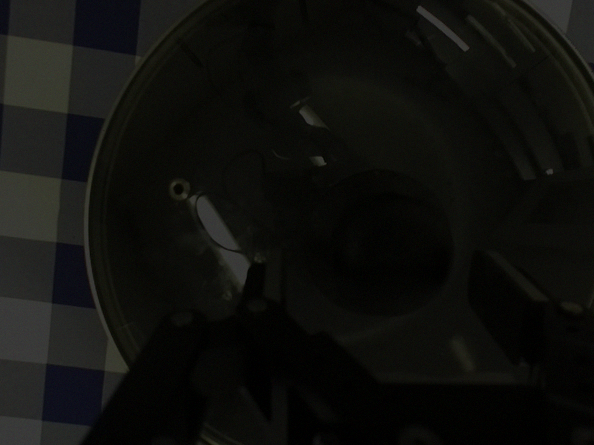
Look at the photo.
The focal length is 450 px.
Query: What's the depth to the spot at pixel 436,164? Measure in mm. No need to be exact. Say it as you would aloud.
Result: Two hundred ninety-four millimetres.
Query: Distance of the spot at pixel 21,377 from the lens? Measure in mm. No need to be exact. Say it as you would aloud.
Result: Three hundred nineteen millimetres.
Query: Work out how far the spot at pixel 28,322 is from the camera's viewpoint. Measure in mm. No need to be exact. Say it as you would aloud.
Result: Three hundred fourteen millimetres.
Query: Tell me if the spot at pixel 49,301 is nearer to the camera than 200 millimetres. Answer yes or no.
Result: No.
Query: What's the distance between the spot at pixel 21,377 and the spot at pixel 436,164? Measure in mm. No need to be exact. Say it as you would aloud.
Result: Three hundred twenty-one millimetres.
